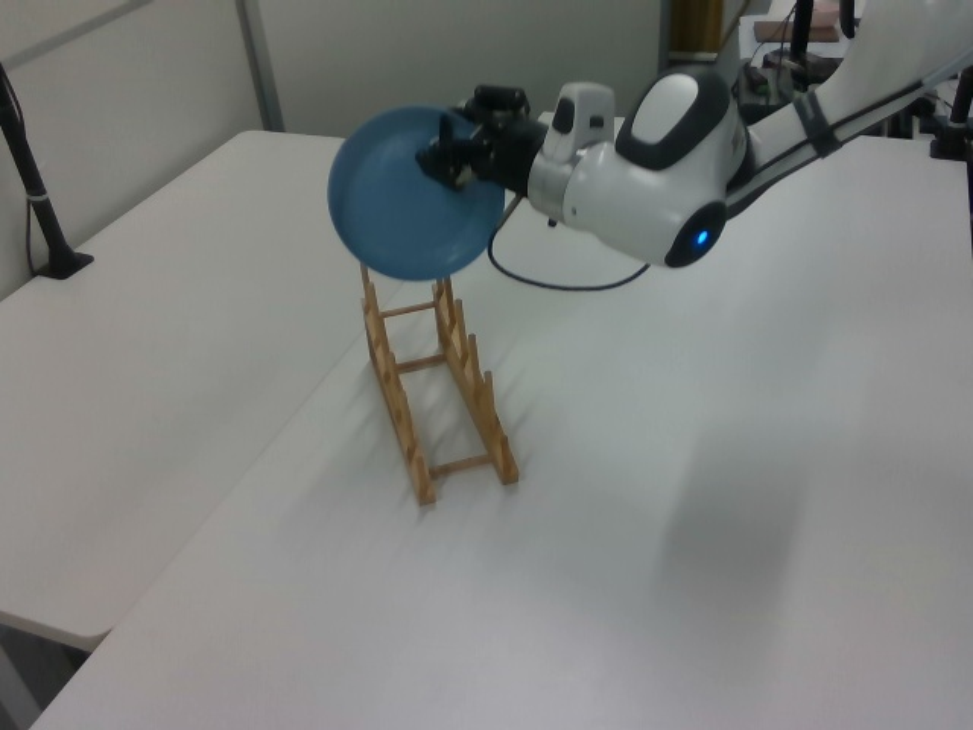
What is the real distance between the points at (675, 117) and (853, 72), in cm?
18.5
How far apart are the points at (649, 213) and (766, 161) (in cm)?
17.6
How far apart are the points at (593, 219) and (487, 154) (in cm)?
15.5
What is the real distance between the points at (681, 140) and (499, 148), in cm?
18.9
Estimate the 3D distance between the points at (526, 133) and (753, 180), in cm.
22.7
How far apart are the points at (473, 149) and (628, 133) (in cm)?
18.6
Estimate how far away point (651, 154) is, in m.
0.822
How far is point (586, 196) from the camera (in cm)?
85.6
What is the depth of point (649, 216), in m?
0.814
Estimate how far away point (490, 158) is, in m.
0.928
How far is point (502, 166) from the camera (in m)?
0.919
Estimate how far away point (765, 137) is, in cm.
91.6
